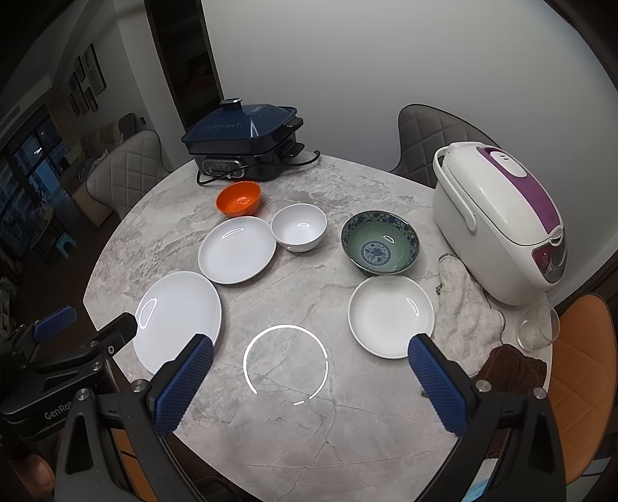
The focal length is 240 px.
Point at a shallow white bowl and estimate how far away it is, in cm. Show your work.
Pixel: (299, 225)
Endpoints: (271, 227), (325, 227)
Size in the image = 325 - 271 = 54 px
True size ≈ 10.9 cm
Depth = focal length * true size / size in the image = 240 * 10.9 / 54 = 48.4 cm
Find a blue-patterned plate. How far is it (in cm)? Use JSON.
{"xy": [378, 241], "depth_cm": 45.7}
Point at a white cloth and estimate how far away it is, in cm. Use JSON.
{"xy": [468, 328], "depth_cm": 32.8}
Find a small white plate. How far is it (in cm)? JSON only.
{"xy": [389, 309], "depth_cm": 38.7}
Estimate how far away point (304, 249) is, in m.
0.437
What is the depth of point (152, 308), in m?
0.419
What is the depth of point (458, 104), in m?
0.572
